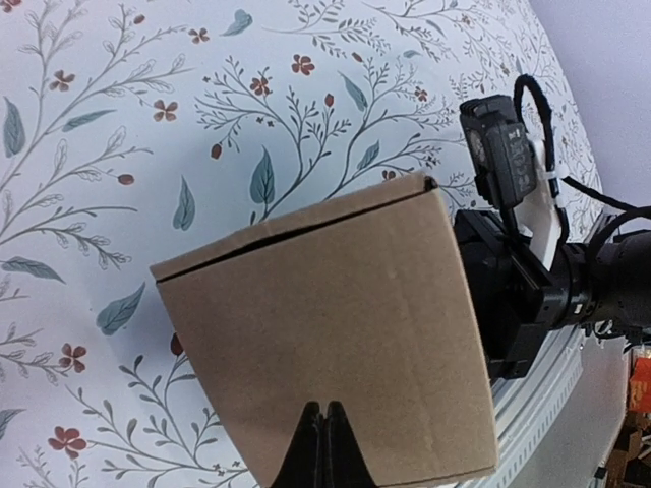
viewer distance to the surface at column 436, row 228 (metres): 0.080
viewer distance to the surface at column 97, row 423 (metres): 0.129
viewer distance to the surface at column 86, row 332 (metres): 0.134
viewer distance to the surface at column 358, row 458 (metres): 0.065
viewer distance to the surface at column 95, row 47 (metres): 0.142
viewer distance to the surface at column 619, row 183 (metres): 0.484
